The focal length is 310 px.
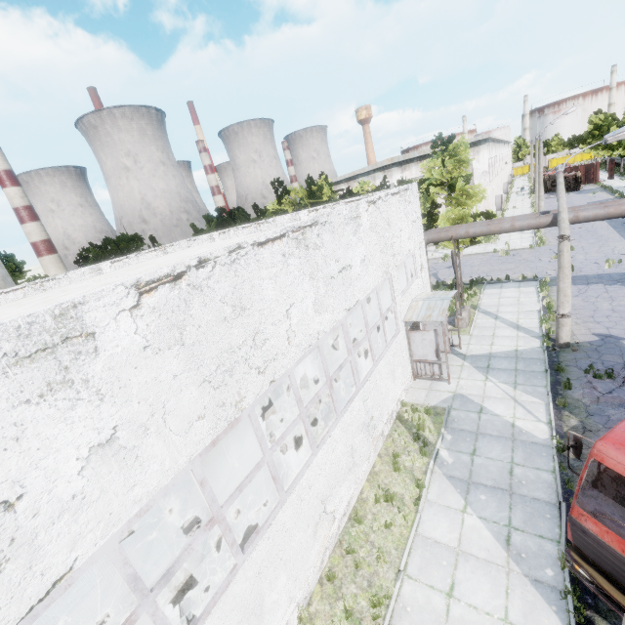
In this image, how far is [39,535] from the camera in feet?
10.7

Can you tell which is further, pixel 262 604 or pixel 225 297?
pixel 262 604

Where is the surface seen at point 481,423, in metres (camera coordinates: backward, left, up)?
(-10.72, -5.81, -3.80)

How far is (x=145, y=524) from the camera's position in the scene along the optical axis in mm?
10094

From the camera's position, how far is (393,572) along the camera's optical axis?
728 cm

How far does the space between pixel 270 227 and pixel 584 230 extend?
28.5 metres

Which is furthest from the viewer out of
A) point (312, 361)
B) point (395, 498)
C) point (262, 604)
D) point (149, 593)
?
point (312, 361)

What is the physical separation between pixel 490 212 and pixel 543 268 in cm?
638

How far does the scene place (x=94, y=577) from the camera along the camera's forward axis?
29.0 ft

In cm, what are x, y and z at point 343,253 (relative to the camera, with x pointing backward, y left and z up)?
(-877, -86, 166)

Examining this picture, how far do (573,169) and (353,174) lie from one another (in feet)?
139

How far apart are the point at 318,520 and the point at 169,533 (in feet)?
17.3

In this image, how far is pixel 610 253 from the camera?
21875 millimetres

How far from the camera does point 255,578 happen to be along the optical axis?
19.1ft

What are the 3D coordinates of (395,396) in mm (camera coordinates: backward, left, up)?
(-11992, -3167, -3242)

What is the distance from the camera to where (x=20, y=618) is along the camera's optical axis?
3146mm

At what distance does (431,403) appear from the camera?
12.2m

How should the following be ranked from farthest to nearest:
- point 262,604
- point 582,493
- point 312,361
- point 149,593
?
point 312,361 > point 262,604 > point 582,493 > point 149,593

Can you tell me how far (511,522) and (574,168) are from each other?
6631 cm

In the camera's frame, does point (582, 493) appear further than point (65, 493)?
Yes

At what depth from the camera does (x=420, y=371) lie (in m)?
13.9

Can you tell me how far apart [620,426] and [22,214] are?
96.4m

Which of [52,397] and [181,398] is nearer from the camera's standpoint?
[52,397]
